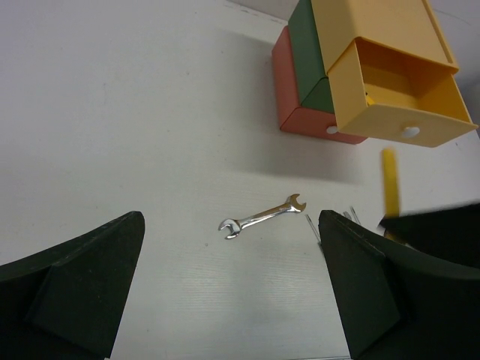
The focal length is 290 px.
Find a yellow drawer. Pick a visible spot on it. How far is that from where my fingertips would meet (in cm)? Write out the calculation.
Where the fingertips would meet: pixel (230, 216), depth ≈ 14.9 cm
Yellow drawer: pixel (392, 95), depth ≈ 44.9 cm
Ahead = object depth − fingertip depth = 44.9 − 14.9 = 30.0 cm
Right of the fingertips ≈ 23.9 cm
Down from the fingertips ≈ -15.3 cm
Distance = √(ahead² + right² + down²) = √(30.0² + 23.9² + (-15.3)²) = 41.3 cm
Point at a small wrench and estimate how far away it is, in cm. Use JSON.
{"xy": [290, 206], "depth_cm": 47.5}
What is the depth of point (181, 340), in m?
0.350
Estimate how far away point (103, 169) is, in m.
0.396
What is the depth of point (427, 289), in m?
0.063
